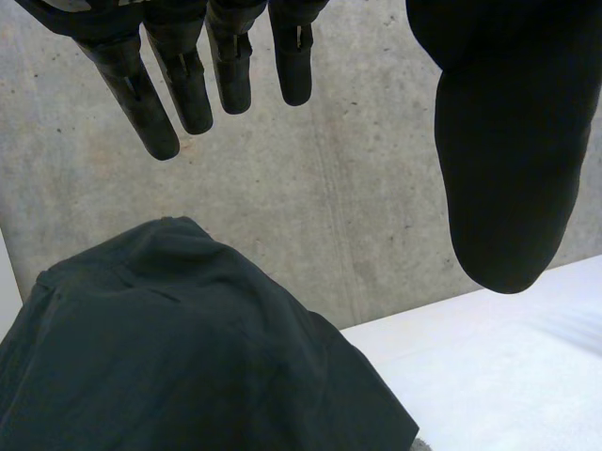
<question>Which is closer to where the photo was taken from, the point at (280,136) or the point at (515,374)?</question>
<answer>point at (515,374)</answer>
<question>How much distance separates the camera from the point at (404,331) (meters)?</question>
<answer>0.652</answer>
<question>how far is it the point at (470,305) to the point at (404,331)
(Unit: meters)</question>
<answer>0.151</answer>
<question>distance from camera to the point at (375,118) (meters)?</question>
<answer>0.717</answer>
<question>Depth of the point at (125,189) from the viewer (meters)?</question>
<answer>0.642</answer>
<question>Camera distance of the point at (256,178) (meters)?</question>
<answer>0.682</answer>
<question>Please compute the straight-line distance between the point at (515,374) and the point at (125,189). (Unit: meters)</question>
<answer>0.651</answer>
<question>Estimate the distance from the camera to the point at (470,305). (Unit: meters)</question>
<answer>0.699</answer>
